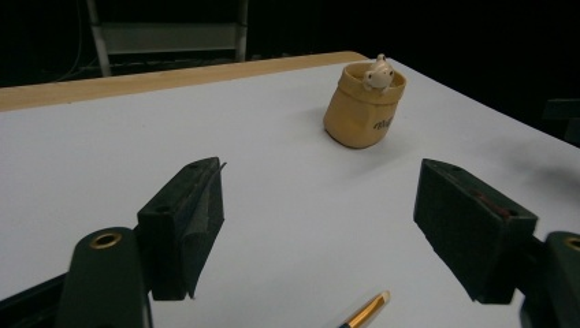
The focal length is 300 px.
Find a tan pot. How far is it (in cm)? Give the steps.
Location: (359, 115)
Opposite edges: (334, 94), (393, 117)
Size in pixels = sqrt((393 - 334)**2 + (117 - 94)**2) = 63 px
True size ~ 7.3 cm
Depth = focal length * true size / size in pixels = 300 * 7.3 / 63 = 34.8 cm
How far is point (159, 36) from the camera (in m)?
1.515
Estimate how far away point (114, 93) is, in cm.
39.5
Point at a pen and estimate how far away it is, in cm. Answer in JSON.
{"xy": [363, 315], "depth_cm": 19.4}
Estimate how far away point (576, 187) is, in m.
0.367
